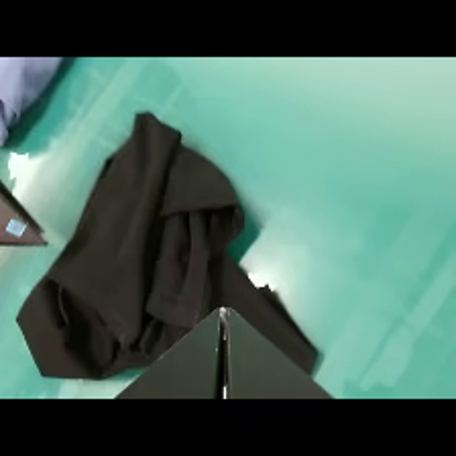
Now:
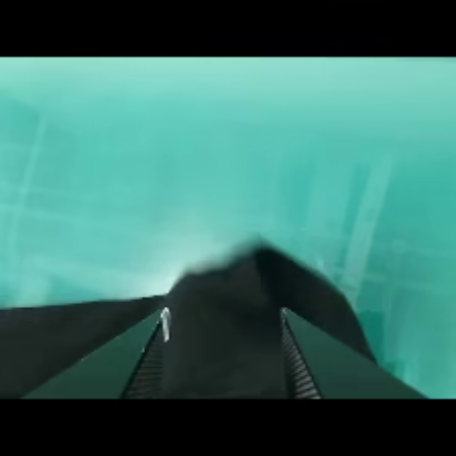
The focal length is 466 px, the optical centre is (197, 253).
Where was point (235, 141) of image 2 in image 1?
out of view
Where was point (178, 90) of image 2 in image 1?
out of view
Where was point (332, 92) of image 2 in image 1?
out of view
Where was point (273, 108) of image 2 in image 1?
out of view
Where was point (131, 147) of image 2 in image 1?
out of view
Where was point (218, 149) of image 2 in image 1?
out of view
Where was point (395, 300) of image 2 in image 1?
out of view
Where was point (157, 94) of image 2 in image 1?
out of view
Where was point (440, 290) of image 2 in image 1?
out of view
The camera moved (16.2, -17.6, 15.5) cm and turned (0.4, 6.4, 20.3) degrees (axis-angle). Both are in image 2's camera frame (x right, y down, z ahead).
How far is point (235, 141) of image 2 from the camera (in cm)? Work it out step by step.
Match in image 1: out of view, so can't triangulate
Depth by eye ≈ 38.1 cm
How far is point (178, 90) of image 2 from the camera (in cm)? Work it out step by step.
Match in image 1: out of view, so can't triangulate
Depth by eye ≈ 40.4 cm
